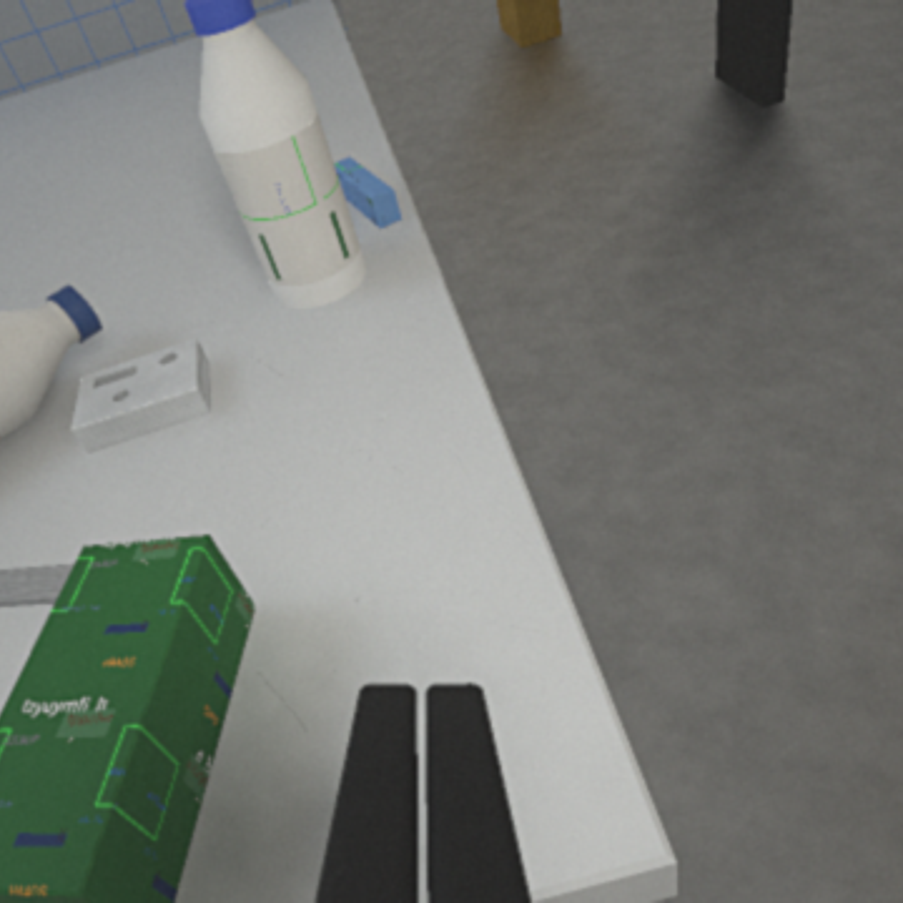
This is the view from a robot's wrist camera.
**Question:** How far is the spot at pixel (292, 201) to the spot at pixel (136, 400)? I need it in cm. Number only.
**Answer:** 12.8

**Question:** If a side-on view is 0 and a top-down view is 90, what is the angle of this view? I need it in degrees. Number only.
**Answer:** 43

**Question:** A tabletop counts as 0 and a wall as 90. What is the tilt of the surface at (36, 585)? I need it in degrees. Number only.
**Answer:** 1

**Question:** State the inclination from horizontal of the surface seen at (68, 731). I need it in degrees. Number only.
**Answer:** 0

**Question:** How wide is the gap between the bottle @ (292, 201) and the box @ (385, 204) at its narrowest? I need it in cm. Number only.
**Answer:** 3.0

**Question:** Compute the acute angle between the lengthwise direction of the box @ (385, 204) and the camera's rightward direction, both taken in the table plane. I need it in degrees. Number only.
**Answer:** 62

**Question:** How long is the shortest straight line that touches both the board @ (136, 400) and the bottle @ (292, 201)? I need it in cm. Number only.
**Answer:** 5.7

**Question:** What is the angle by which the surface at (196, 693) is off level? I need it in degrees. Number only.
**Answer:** 90

